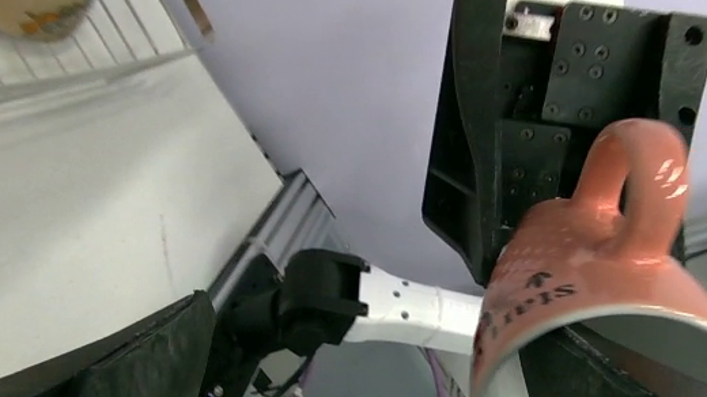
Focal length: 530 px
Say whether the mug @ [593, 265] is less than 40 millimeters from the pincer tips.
no

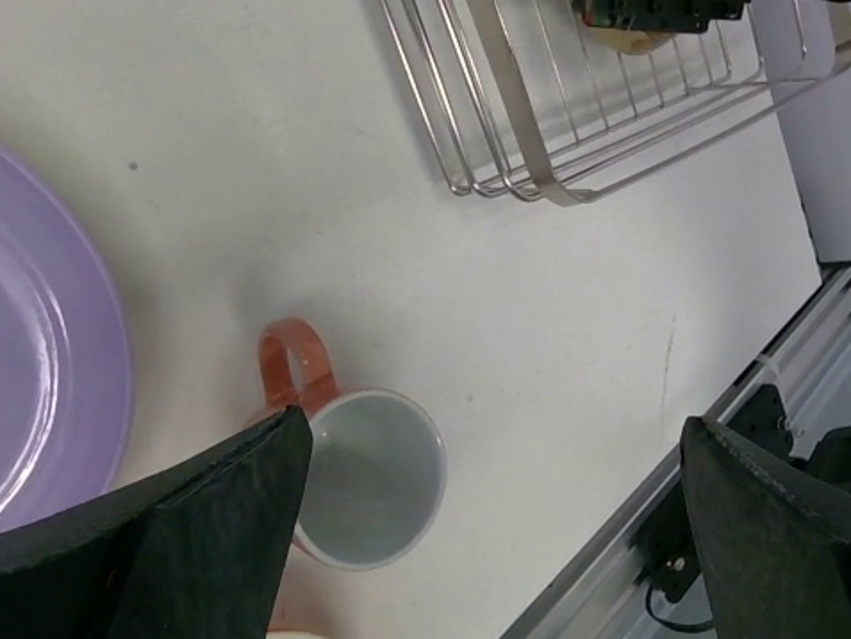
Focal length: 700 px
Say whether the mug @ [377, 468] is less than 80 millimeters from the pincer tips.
no

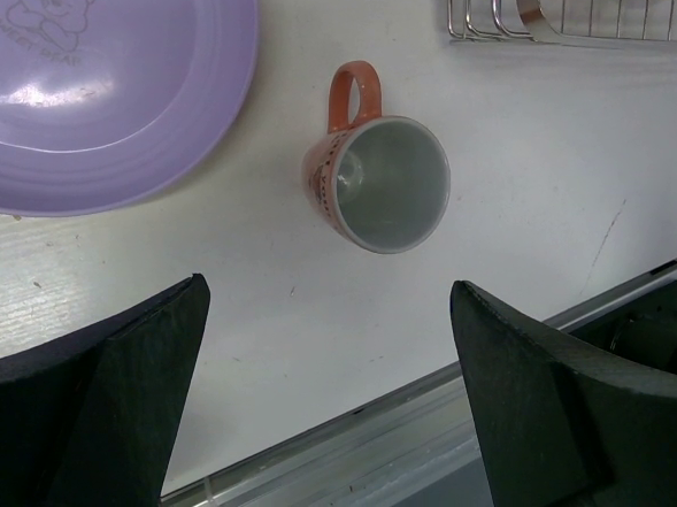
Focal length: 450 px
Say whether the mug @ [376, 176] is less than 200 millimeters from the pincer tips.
yes

